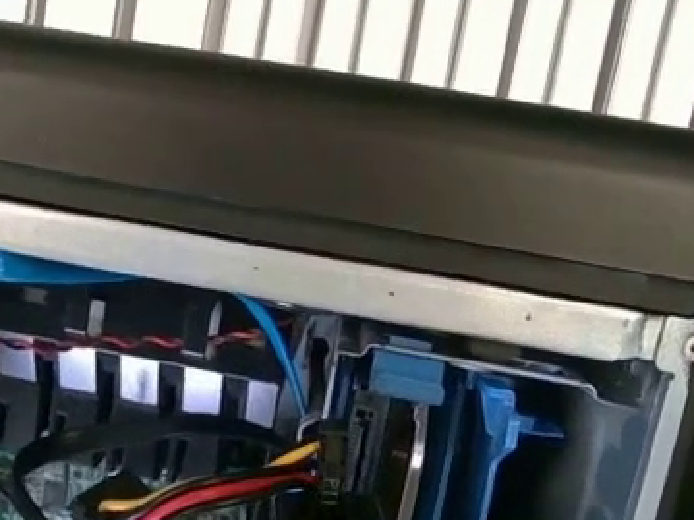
How far is the spot at (478, 379) from where the picture was taken in centimeters? Roughly is fine. Say it as you would aloud.
Twenty centimetres
What distance is the spot at (480, 433) from the camera at in centimeters? Roughly is fine. Say it as you would aloud.
Twenty-one centimetres
If I drew a straight line from the spot at (302, 194) to the spot at (375, 12), how long would it be in centimeters? Roughly is fine. Say it as you would aloud.
Twenty centimetres
Find the distance between the spot at (375, 12) and the camera. (in centimeters) Roughly is fine. Say it as you would aloud.
Thirty-three centimetres
Ranking the spot at (290, 37) and the spot at (186, 144) by distance from the camera, which comes out farther?
The spot at (290, 37)
